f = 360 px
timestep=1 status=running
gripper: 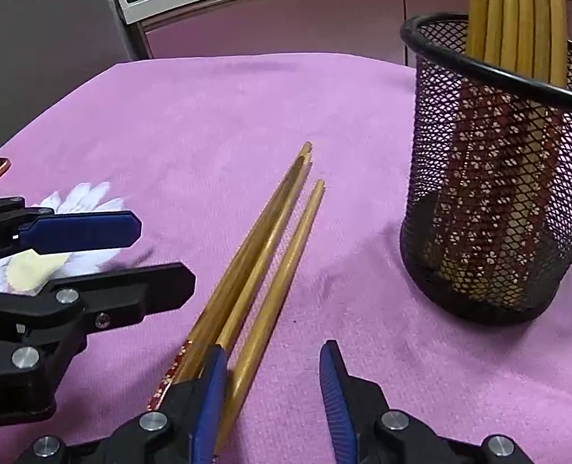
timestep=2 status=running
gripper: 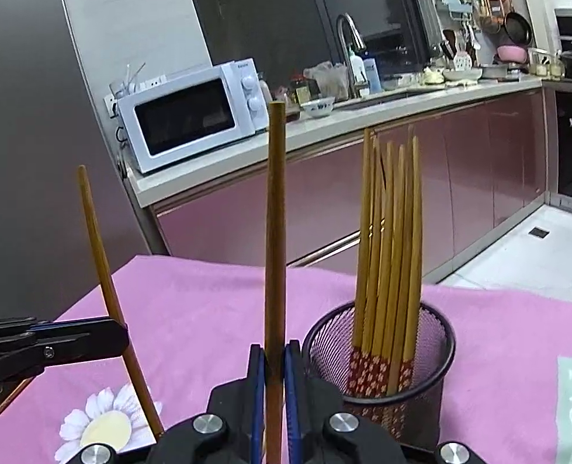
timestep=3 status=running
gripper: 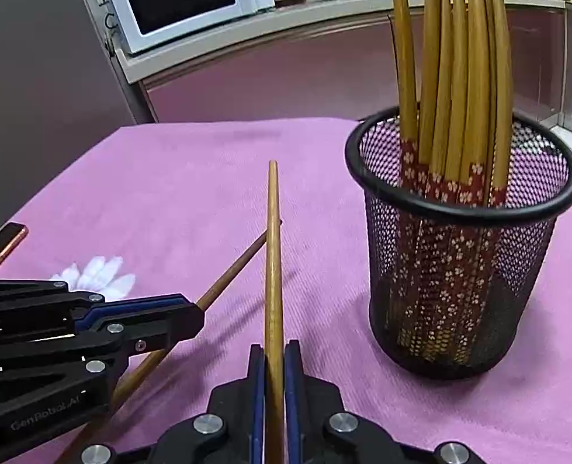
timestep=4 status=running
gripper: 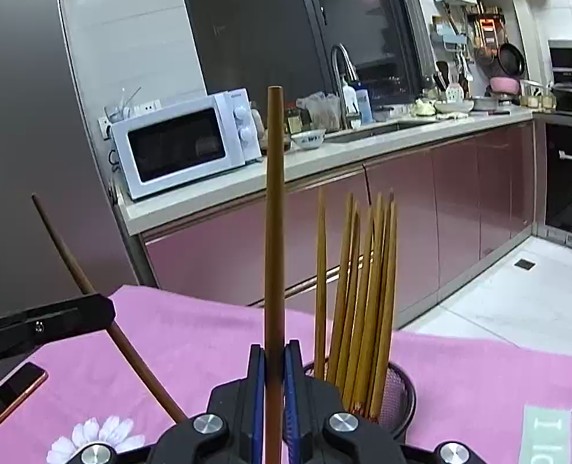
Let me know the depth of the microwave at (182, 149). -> about 1.028 meters
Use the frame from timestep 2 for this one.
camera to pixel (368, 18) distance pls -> about 1.750 meters
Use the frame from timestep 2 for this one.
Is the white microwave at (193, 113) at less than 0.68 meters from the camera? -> no
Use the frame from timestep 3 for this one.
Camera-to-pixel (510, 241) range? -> about 0.093 meters
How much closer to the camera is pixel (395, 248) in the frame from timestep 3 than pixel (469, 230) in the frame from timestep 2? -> 1.353 meters
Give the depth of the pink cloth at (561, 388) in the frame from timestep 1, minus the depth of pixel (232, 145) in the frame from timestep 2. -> -0.959 meters
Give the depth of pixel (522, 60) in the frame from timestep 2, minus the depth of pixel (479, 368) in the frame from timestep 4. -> 1.552 meters
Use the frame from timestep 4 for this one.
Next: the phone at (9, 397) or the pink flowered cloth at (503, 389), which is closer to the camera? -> the pink flowered cloth
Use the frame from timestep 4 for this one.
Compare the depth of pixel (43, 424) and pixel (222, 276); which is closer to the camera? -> pixel (43, 424)
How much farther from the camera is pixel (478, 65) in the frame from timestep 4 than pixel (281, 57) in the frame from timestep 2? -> 0.525 meters
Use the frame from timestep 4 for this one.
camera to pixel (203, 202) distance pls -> about 0.900 meters
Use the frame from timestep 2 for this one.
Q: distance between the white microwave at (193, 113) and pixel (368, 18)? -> about 1.373 meters
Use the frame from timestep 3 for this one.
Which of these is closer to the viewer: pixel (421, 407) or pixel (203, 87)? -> pixel (421, 407)
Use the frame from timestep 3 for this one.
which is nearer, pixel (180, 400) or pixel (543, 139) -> pixel (543, 139)
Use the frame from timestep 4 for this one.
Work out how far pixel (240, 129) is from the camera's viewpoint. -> about 1.113 meters
